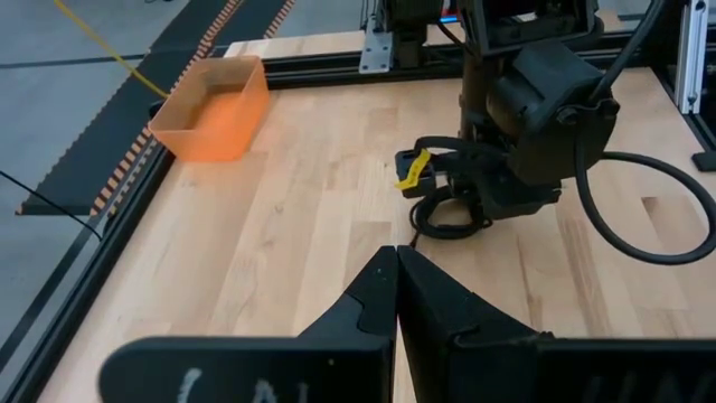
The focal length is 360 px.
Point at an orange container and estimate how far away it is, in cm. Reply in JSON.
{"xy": [219, 102], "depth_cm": 62.9}
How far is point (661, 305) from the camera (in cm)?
33.3
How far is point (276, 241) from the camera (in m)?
0.44
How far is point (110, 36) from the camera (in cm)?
296.5
